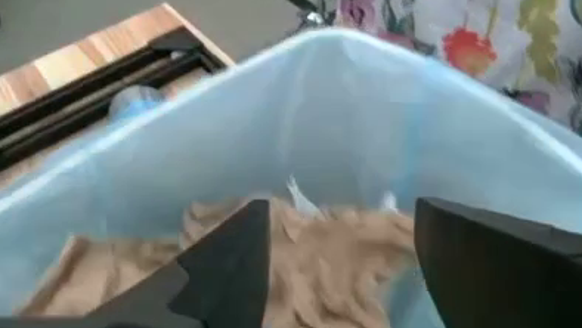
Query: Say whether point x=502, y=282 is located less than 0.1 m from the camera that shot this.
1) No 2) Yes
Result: 2
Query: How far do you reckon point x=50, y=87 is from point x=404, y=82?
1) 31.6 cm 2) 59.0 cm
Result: 2
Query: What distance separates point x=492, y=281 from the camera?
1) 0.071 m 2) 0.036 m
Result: 1
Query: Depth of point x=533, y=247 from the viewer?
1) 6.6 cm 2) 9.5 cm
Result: 1
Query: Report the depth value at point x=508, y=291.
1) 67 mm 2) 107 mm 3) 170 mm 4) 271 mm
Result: 1
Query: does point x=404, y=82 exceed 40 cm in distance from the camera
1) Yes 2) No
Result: 2
